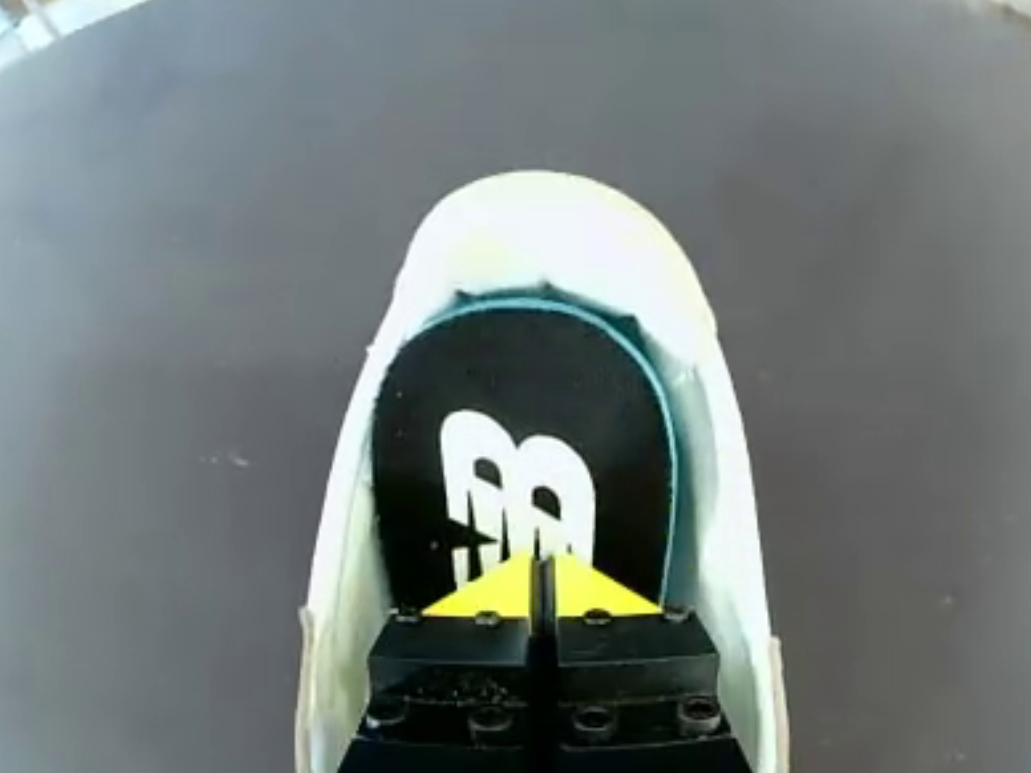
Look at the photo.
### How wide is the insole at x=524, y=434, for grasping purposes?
56 millimetres

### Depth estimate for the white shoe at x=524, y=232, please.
88 millimetres

